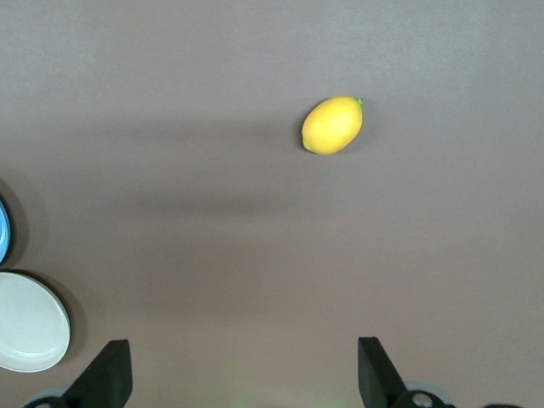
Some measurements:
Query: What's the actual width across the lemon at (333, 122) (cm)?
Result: 7
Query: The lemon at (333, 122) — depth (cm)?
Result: 47
